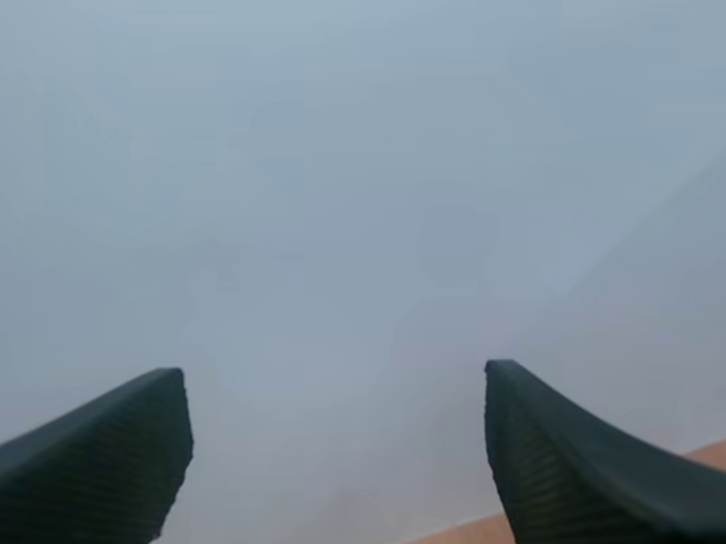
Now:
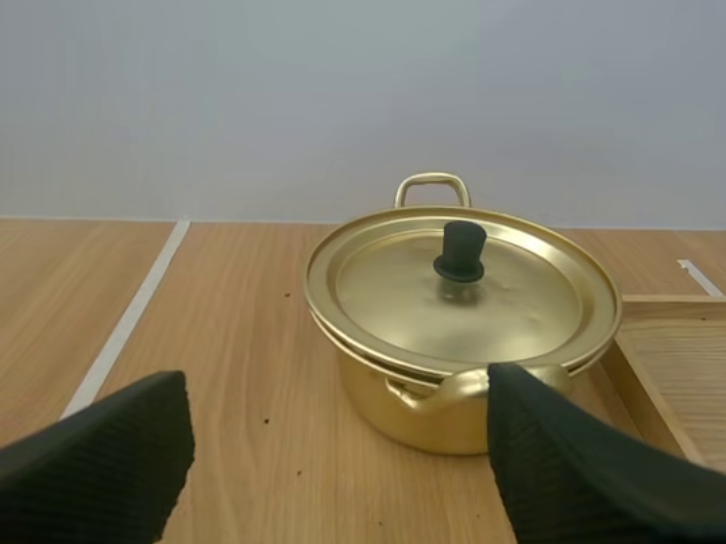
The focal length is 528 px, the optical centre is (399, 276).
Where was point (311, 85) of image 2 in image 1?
[269, 494]
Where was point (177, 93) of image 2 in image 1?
hidden
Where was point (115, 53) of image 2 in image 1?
hidden
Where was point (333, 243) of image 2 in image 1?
out of view
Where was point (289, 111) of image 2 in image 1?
[252, 517]
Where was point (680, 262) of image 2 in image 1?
hidden
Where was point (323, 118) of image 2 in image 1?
[288, 510]
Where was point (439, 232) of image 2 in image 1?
out of view
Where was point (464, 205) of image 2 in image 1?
out of view
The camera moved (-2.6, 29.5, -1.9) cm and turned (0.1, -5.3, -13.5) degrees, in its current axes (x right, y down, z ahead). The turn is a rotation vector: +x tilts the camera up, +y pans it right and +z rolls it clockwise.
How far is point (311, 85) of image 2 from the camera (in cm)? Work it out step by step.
Match in image 1: (269, 494)
Lens distortion: small
Without the rotation = (269, 494) rotated by (-0.1, 5.3, 13.5) degrees = (273, 460)
Disparity in y = 460 - 85 = 375 px
Pixels from centre = 460 - 276 = 184 px
Depth = (focal length * move down - pixels from centre * move ahead) / disparity = (528 * 29.5 - 184 * (-1.9)) / 375 = (15576 - (-349.6)) / 375 = 15925.6 / 375 = 42.5 cm
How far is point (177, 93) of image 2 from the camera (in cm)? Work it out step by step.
Match in image 1: hidden, so can't triangulate
Depth: about 41.7 cm
